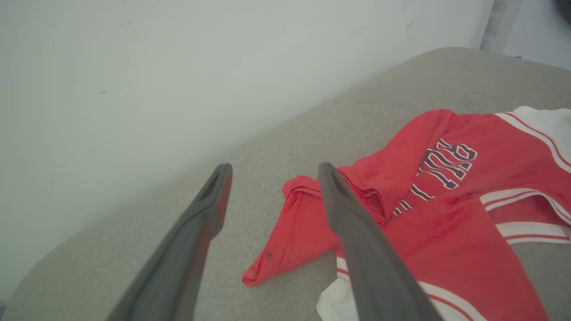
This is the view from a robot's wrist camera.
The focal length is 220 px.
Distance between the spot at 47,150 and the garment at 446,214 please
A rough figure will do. 69 centimeters.
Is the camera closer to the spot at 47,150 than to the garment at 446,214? No.
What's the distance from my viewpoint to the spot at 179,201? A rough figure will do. 37 centimeters.
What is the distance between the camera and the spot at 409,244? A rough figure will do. 23 centimeters.
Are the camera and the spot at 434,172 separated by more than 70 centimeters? No.
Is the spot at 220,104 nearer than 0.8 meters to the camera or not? Yes.
